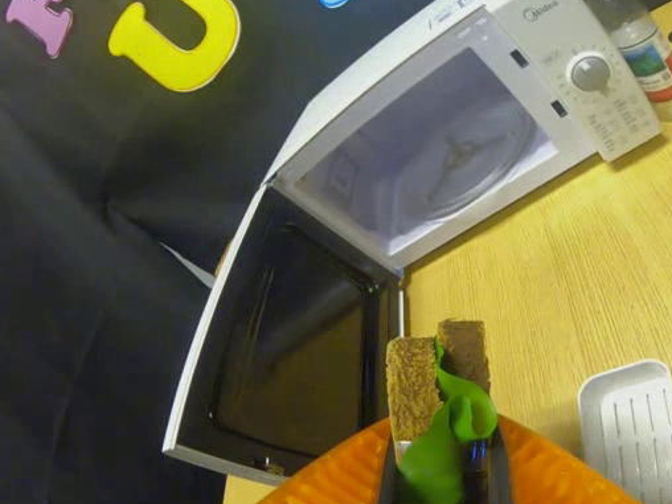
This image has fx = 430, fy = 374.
(1) Compute the norm of the vector from the plastic bottle at column 639, row 44 to the white ribbed tray at column 639, row 434.
A. 40.6 centimeters
B. 23.1 centimeters
Solution: A
(2) Camera distance of the sandwich at column 438, row 394?
A. 55.0 centimeters
B. 12.2 centimeters
C. 116.9 centimeters
D. 25.8 centimeters
Solution: B
(3) Which has the larger distance to the camera, the plastic bottle at column 639, row 44 or the open microwave at column 487, row 103?
A. the plastic bottle
B. the open microwave
Solution: B
(4) camera to the spot at pixel column 234, row 29 longer than camera to the white ribbed tray at column 639, row 434?
A. No
B. Yes
Solution: B
(5) Is the spot at pixel column 130, row 349 more remote from the camera than the spot at pixel column 392, row 151?
A. Yes
B. No
Solution: A
(6) Which sits in front relative to the camera, the spot at pixel column 552, row 275 or the spot at pixel column 626, row 315?
A. the spot at pixel column 626, row 315
B. the spot at pixel column 552, row 275
Solution: A
